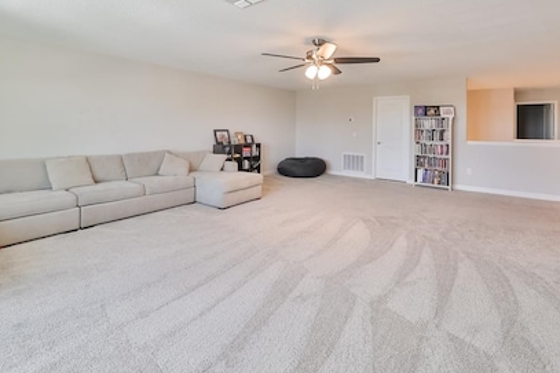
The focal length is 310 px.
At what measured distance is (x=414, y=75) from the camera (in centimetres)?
546

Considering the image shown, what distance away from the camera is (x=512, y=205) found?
4674 millimetres

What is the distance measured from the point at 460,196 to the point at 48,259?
5.85 meters

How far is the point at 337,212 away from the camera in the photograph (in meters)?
4.36

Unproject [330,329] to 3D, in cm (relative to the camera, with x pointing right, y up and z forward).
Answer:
(30, -81, 190)

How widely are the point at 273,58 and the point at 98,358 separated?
12.7 feet

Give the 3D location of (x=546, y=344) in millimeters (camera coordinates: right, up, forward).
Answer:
(1454, -837, 1725)

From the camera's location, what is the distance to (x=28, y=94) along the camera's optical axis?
3961 millimetres

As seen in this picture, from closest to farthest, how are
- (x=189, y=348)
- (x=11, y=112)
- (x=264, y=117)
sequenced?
1. (x=189, y=348)
2. (x=11, y=112)
3. (x=264, y=117)

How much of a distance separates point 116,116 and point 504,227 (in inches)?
220

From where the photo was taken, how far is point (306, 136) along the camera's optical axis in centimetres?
805

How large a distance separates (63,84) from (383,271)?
469 cm

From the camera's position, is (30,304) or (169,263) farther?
(169,263)

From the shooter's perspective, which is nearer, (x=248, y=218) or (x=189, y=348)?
(x=189, y=348)

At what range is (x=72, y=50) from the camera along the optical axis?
165 inches

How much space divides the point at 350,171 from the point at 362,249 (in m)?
4.64

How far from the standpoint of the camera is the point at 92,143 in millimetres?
4611

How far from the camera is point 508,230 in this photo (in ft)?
11.6

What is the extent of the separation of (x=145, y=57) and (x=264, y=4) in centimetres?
288

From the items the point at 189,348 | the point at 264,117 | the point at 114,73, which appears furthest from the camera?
the point at 264,117

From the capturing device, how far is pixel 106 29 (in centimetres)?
329

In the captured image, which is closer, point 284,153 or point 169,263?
point 169,263

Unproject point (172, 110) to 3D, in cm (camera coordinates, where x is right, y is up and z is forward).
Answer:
(-193, 142, 548)
